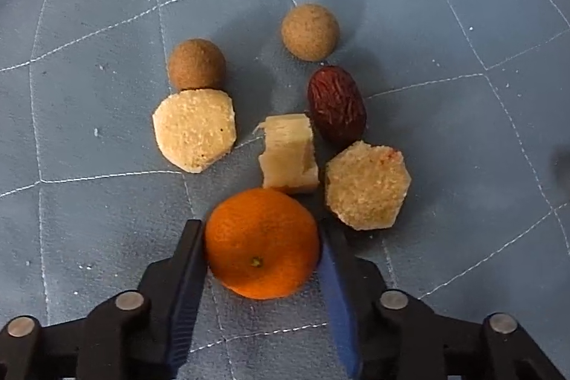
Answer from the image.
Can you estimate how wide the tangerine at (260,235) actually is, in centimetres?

That'd be about 3.3 centimetres.

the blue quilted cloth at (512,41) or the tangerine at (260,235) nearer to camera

The tangerine is the nearer one.

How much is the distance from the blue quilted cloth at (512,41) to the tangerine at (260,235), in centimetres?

Looks like 13.7 centimetres.

